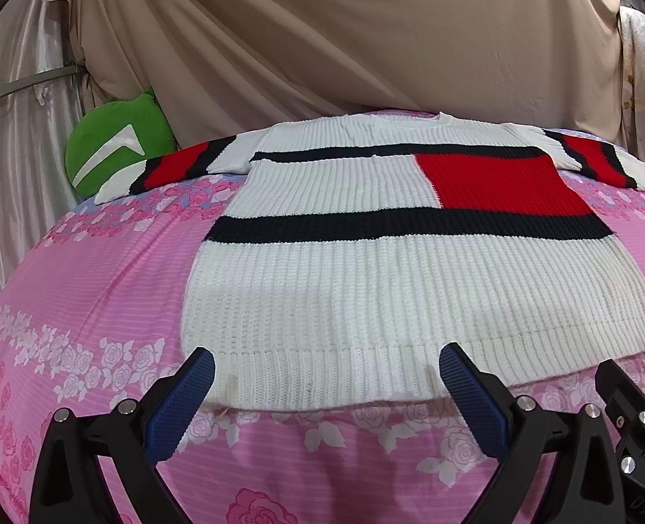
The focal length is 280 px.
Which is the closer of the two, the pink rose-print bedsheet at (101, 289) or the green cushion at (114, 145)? the pink rose-print bedsheet
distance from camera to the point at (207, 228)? 26.4 cm
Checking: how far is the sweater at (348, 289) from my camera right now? 17.8 cm
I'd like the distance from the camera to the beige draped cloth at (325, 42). 39.2 cm
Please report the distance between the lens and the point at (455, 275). 17.5 cm
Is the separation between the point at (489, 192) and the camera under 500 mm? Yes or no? yes
